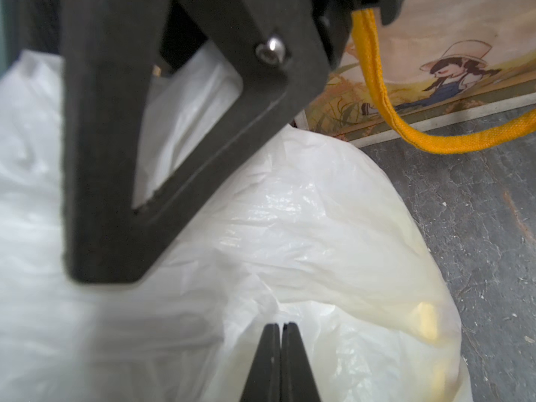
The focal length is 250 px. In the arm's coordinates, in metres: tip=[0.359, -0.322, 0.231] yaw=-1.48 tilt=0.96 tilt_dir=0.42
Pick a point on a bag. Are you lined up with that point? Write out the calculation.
Bag: pixel (22, 317)
Where the gripper would land if lowered straight down: (361, 323)
Gap right in the image ~ -0.035 m
Gap up in the image ~ 0.008 m
Image right, in the arm's axes = (cos(yaw), sin(yaw)) = (cos(-1.48), sin(-1.48)) = (0.091, -0.996)
Image up, in the arm's axes = (-sin(yaw), cos(yaw)) = (0.996, 0.091)
Move = gap right * image right + gap up * image up = -0.035 * (0.091, -0.996) + 0.008 * (0.996, 0.091) = (0.005, 0.036) m
Goal = tip + move = (0.359, -0.322) + (0.005, 0.036) = (0.364, -0.286) m
Distance to move = sqrt(0.005**2 + 0.036**2) = 0.036 m
Lined up (within 0.02 m)? 0.036 >= 0.02, so no
